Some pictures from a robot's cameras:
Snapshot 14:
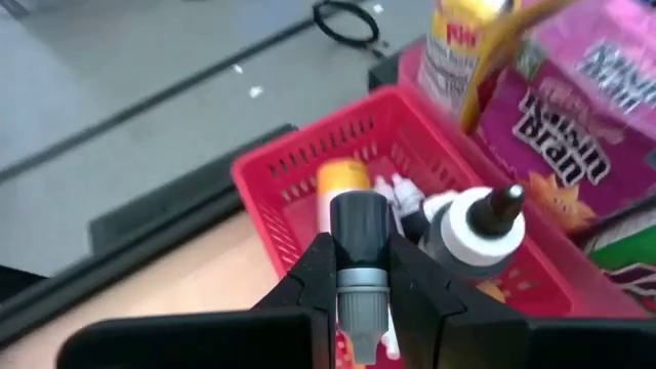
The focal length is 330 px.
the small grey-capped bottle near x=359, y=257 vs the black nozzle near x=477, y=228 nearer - The small grey-capped bottle
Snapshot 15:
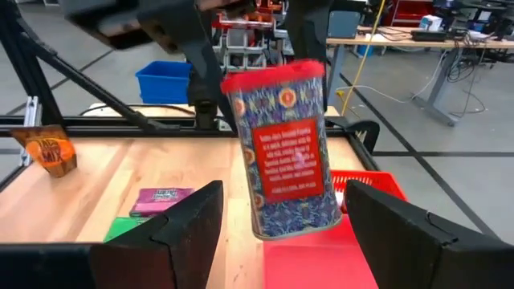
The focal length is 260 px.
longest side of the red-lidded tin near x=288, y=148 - 7.8 centimeters
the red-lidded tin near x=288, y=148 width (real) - 3.8 centimeters
